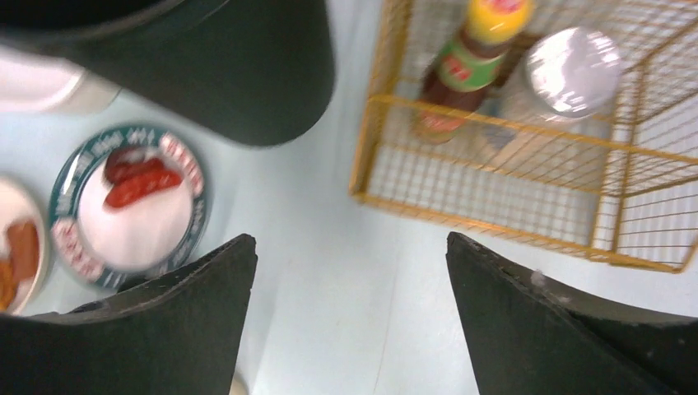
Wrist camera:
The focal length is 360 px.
[request] If a hook dragged the black round-bottomed container located at <226, 59> horizontally until it lined up with the picture's centre, would it move left or right?
[reply] right
[request] Which answer, right or left, is the true side of the gripper where the silver-lidded jar sits in the camera view?
[reply] right
